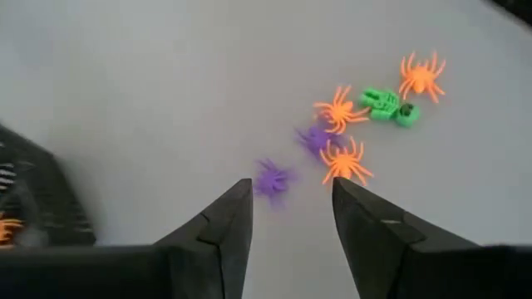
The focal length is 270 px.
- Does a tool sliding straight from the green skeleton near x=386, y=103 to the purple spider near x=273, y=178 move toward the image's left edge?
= yes
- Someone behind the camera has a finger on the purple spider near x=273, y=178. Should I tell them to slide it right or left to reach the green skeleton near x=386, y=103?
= right
